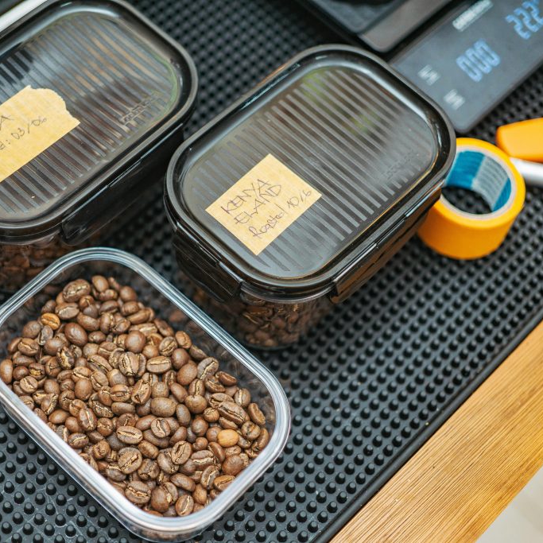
So how far away from us is the roll of masking tape @ (490, 188) in this picture? Roughly is fine. Tell me briefly.
Approximately 30 inches.
Is pixel (528, 97) in front of pixel (261, 281), as seen from the camera? Return a boolean.
false
What depth would a depth sensor at the camera report for the pile of coffee beans @ (135, 397)? Roughly is fine. Tell me briefly.
27 inches from the camera.
Find the distance between pixel (66, 76) and the camera. Roughly is fine. Answer in a sentence.
It's 28 inches away.
